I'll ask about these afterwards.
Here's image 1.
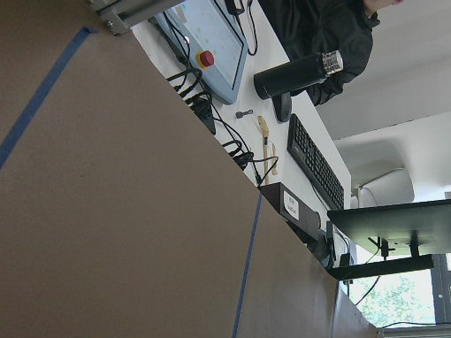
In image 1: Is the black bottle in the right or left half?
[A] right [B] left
A
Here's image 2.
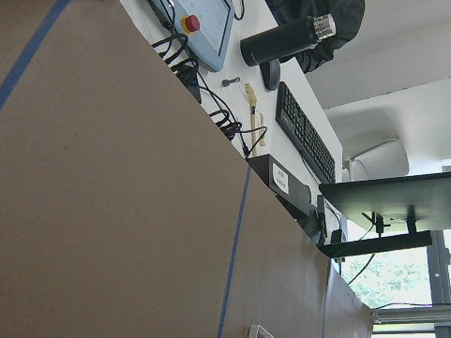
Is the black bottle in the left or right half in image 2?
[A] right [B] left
A
